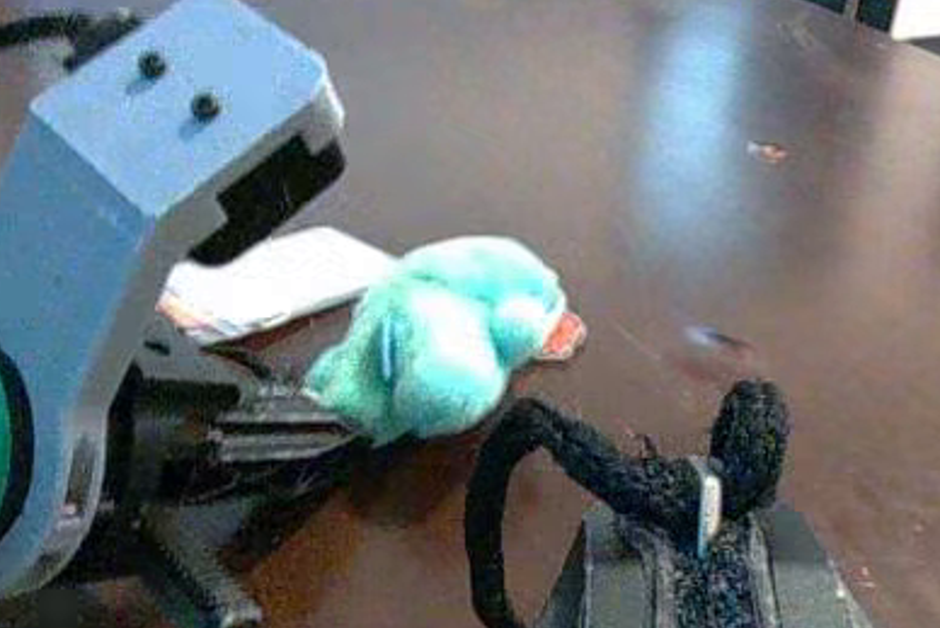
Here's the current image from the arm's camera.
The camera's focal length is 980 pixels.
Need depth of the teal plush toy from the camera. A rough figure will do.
29 centimetres.
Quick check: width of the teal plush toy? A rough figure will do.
5 centimetres.
